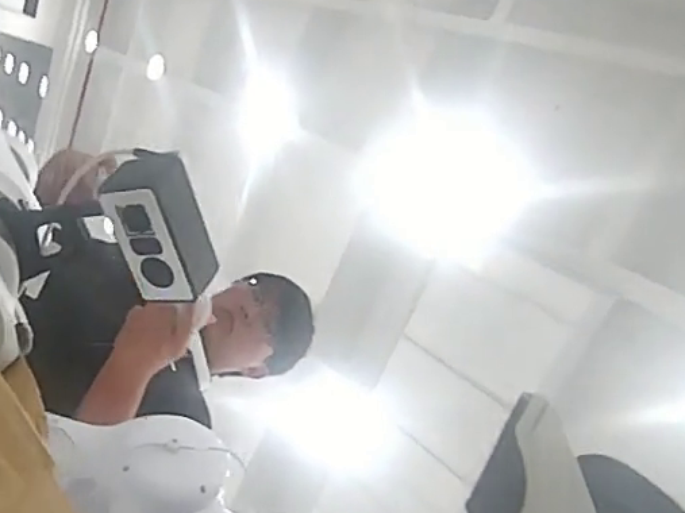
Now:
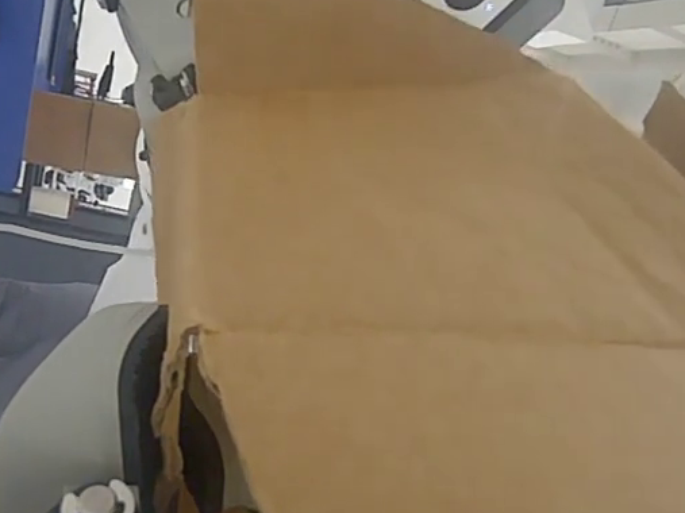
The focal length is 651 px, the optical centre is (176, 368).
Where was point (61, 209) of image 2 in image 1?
out of view
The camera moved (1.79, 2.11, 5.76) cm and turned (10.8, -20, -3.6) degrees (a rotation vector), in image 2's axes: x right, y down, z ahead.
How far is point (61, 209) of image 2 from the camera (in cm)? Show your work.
In image 1: out of view, so can't triangulate
Estimated depth ≈ 197.5 cm
